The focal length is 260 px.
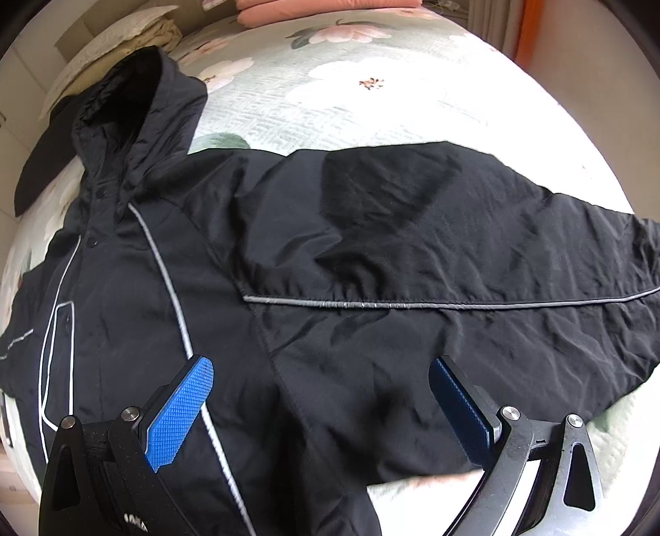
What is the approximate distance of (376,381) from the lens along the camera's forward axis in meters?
0.126

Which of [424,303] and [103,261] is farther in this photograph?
[103,261]

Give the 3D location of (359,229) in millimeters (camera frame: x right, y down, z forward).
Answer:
(18, -24, 163)

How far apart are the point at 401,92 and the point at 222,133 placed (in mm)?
226

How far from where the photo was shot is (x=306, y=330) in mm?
144

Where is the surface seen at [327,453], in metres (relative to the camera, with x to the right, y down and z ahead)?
(-0.001, 0.090, 0.105)

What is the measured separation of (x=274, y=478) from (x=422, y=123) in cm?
32.8

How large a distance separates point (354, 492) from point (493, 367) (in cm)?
10.4

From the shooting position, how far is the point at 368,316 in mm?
144

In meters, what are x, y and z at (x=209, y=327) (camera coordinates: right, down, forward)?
(-0.078, 0.038, 0.156)

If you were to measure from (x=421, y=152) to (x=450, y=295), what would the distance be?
107 millimetres

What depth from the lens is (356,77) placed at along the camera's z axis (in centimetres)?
29.1

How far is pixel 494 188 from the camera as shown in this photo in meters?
0.162

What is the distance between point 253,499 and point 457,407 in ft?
0.443

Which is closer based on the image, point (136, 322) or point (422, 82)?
point (136, 322)

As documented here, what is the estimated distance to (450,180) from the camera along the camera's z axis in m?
0.161

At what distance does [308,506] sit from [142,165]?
346 millimetres

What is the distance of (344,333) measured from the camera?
14.1 centimetres

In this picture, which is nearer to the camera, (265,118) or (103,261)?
(103,261)

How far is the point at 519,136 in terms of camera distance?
8.54 inches

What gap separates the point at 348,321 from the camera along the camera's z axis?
14.4 centimetres

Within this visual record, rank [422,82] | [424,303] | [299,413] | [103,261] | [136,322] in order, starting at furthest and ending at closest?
[422,82], [103,261], [136,322], [424,303], [299,413]

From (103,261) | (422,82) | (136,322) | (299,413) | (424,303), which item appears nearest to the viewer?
(299,413)
